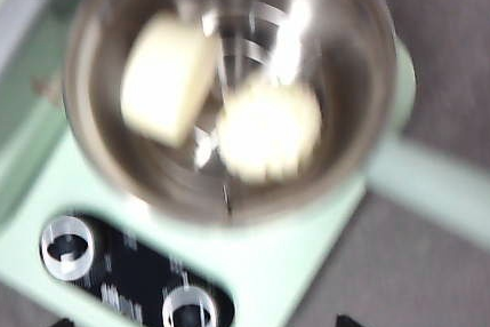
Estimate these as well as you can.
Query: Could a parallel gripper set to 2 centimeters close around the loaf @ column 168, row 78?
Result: no
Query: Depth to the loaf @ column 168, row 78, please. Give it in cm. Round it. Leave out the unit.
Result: 26
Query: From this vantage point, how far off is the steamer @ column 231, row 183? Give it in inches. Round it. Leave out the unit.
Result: 10
